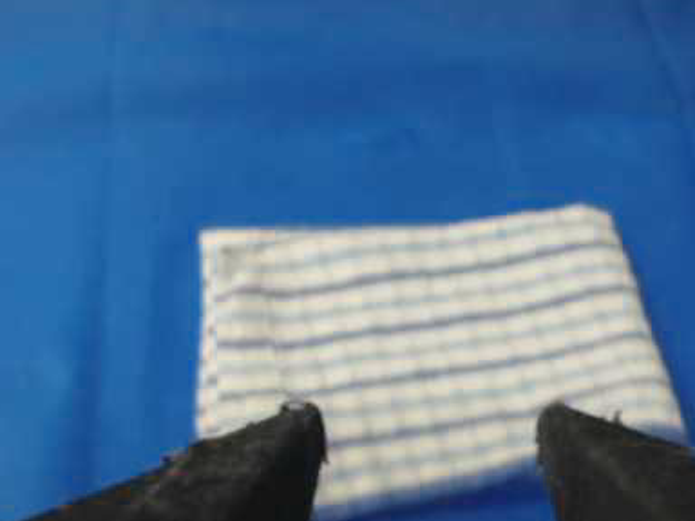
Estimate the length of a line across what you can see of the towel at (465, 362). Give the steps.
True span ≈ 18.3 cm
Endpoints: (198, 381), (657, 349)
Span in the image = sqrt((657 - 198)^2 + (381 - 349)^2) = 460 px
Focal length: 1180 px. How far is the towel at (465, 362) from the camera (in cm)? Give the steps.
Depth = focal length * true span / span in the image = 1180 * 18.3 / 460 = 46.9 cm
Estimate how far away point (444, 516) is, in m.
0.429
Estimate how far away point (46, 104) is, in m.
0.575
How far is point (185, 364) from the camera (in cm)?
47.2
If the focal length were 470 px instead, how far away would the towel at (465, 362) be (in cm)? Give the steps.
Depth = focal length * true span / span in the image = 470 * 18.3 / 460 = 18.7 cm
